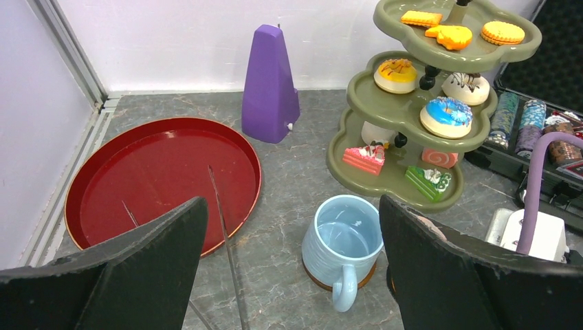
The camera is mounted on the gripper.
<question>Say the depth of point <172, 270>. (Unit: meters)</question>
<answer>0.106 m</answer>
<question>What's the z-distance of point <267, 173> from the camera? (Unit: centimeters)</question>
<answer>53.3 cm</answer>
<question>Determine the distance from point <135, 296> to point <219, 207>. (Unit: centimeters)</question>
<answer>40.6 cm</answer>
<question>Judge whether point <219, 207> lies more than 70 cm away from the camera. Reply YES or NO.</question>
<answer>NO</answer>
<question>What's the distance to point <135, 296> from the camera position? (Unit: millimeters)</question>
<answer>82 mm</answer>
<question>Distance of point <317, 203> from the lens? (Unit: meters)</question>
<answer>0.498 m</answer>
